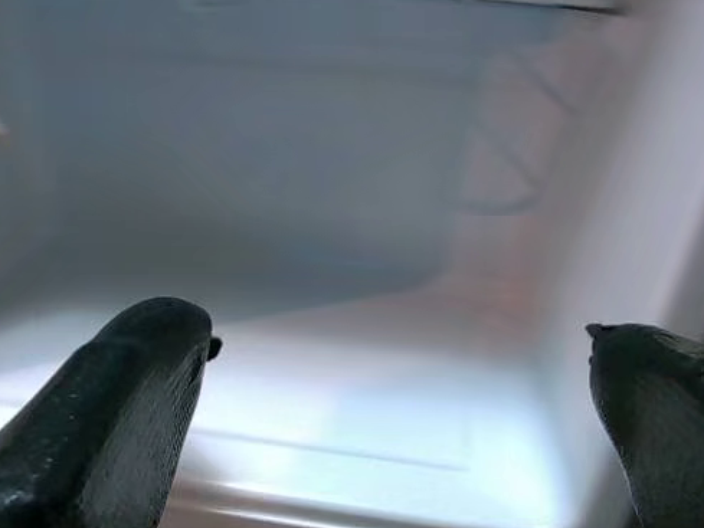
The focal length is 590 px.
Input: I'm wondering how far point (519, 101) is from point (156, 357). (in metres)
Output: roughly 0.318 metres
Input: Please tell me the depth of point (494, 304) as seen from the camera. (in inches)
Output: roughly 14.8 inches
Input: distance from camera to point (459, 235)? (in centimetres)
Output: roughly 39.3 centimetres
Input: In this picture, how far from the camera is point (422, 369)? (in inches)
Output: roughly 12.6 inches
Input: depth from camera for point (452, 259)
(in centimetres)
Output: roughly 39.7 centimetres
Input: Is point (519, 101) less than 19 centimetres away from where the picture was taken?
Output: no
